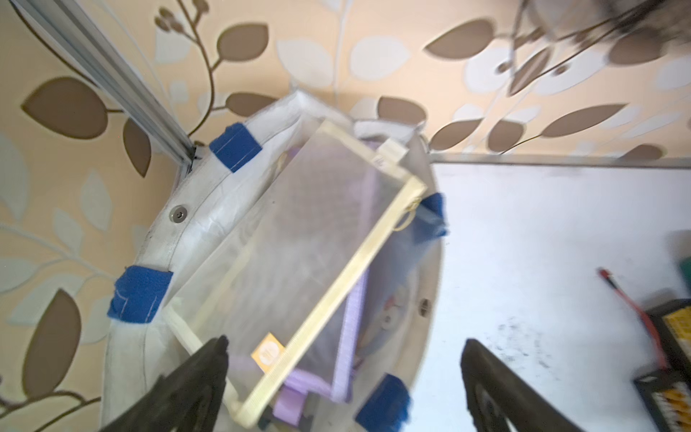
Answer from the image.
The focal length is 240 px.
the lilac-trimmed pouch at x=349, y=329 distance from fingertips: 0.10 meters
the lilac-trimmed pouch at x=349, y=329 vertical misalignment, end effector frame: down 0.08 meters
